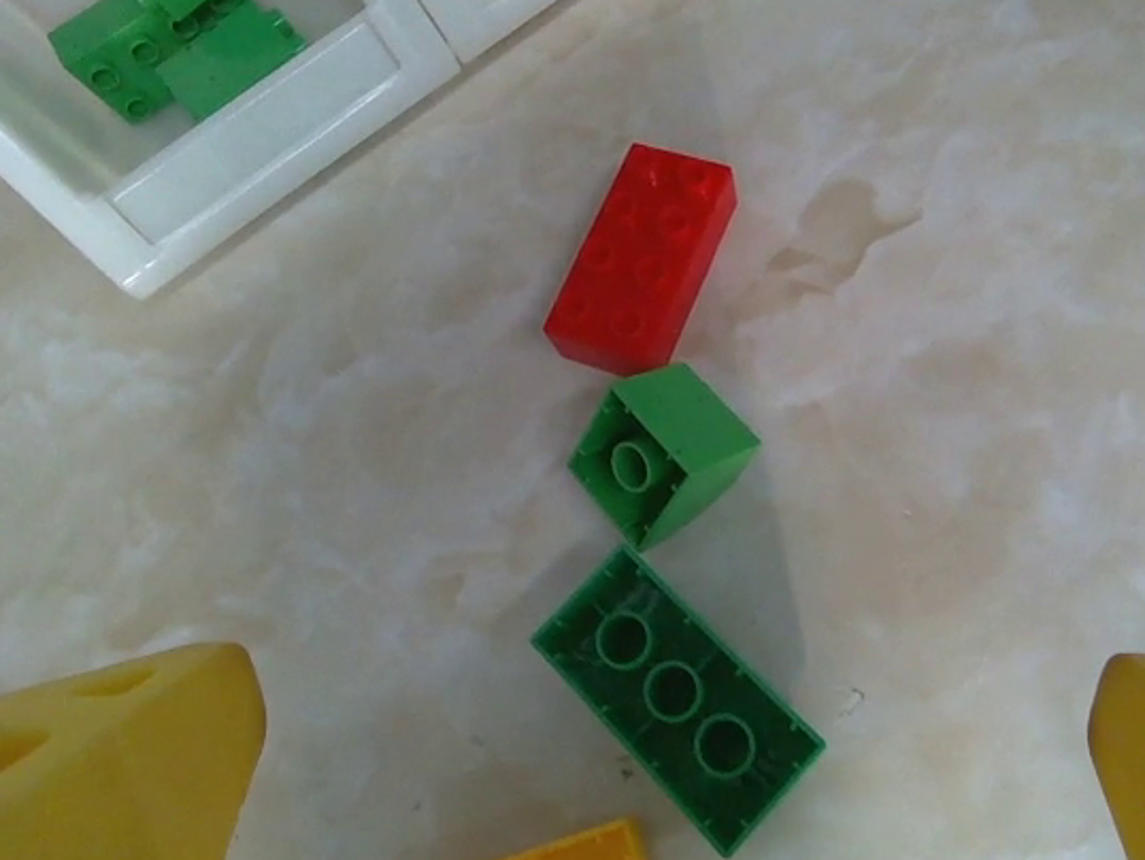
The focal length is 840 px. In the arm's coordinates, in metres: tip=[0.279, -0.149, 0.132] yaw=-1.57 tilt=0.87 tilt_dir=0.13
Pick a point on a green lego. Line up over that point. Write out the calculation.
Green lego: at (692, 712)
Going straight down, the gripper lands at: (736, 721)
Offset right in the image ≈ -0.009 m
Offset up in the image ≈ 0.001 m
Image right, in the arm's axes = (cos(yaw), sin(yaw)) = (cos(-1.57), sin(-1.57)) = (0.001, -1.000)
Image up, in the arm's axes = (-sin(yaw), cos(yaw)) = (1.000, 0.001)
Move = offset right × image right + offset up × image up = -0.009 × (0.001, -1.000) + 0.001 × (1.000, 0.001) = (0.001, 0.009) m
Target = tip + move = (0.279, -0.149) + (0.001, 0.009) = (0.280, -0.140) m
Distance to move = √(0.001² + 0.009²) = 0.009 m
Already lined up (within 0.02 m)? 0.009 < 0.02, so yes
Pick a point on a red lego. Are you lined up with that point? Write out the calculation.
Red lego: at (622, 307)
Going straight down, the gripper lands at: (736, 721)
Offset right in the image ≈ -0.028 m
Offset up in the image ≈ 0.102 m
Image right, in the arm's axes = (cos(yaw), sin(yaw)) = (cos(-1.57), sin(-1.57)) = (0.001, -1.000)
Image up, in the arm's axes = (-sin(yaw), cos(yaw)) = (1.000, 0.001)
Move = offset right × image right + offset up × image up = -0.028 × (0.001, -1.000) + 0.102 × (1.000, 0.001) = (0.102, 0.028) m
Target = tip + move = (0.279, -0.149) + (0.102, 0.028) = (0.381, -0.121) m
Distance to move = √(0.102² + 0.028²) = 0.106 m
Lined up (within 0.02 m)? 0.106 ≥ 0.02, so no
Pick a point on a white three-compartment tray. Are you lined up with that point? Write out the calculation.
White three-compartment tray: at (390, 9)
Going straight down, the gripper lands at: (736, 721)
Offset right in the image ≈ -0.094 m
Offset up in the image ≈ 0.190 m
Image right, in the arm's axes = (cos(yaw), sin(yaw)) = (cos(-1.57), sin(-1.57)) = (0.001, -1.000)
Image up, in the arm's axes = (-sin(yaw), cos(yaw)) = (1.000, 0.001)
Move = offset right × image right + offset up × image up = -0.094 × (0.001, -1.000) + 0.190 × (1.000, 0.001) = (0.190, 0.094) m
Target = tip + move = (0.279, -0.149) + (0.190, 0.094) = (0.469, -0.055) m
Distance to move = √(0.190² + 0.094²) = 0.212 m
Lined up (within 0.02 m)? 0.212 ≥ 0.02, so no
